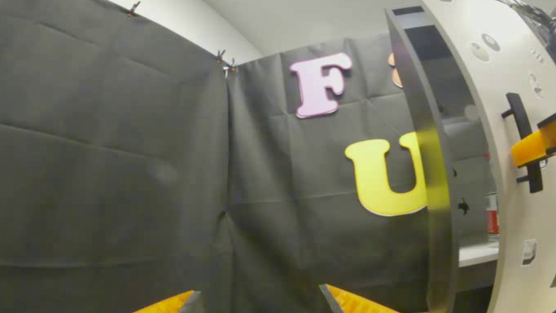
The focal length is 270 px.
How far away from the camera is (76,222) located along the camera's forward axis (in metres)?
0.508

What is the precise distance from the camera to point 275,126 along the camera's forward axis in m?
1.116

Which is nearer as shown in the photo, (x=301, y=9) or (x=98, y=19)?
(x=98, y=19)

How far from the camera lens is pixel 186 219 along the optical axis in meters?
0.872

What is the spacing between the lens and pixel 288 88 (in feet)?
3.829

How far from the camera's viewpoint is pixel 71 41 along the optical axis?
555 millimetres

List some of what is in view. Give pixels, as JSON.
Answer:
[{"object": "shelf", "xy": [476, 253]}, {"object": "pale door", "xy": [542, 215]}, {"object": "bottle", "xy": [492, 213]}, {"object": "handle", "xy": [518, 114]}]

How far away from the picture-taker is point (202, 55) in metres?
1.215

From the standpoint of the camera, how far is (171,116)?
0.937m

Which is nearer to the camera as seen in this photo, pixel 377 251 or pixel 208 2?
pixel 377 251

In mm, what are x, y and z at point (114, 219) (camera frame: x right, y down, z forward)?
(-468, 206, 621)

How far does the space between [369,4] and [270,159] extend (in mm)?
2161

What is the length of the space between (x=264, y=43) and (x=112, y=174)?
2674 millimetres

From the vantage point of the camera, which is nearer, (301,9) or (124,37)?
(124,37)

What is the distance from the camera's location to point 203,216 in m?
0.958

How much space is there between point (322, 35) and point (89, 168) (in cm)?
275.8

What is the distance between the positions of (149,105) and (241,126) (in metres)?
0.447

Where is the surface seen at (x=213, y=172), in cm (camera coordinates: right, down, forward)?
(-27.2, 7.6, 107.6)
